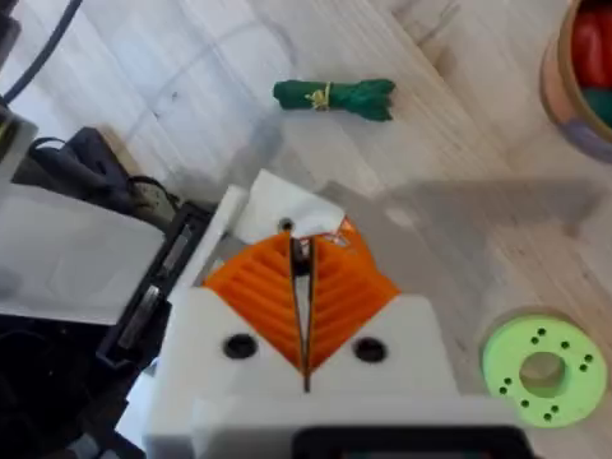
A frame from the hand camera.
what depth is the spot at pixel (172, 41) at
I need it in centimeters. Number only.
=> 44.5
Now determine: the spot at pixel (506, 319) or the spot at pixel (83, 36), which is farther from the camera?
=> spot at pixel (83, 36)
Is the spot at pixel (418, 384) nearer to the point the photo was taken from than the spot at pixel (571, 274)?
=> yes
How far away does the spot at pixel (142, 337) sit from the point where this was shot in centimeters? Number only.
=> 26.6
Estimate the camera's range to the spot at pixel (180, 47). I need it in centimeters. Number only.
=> 44.4
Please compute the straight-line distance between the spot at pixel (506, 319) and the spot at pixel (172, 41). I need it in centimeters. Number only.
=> 39.8
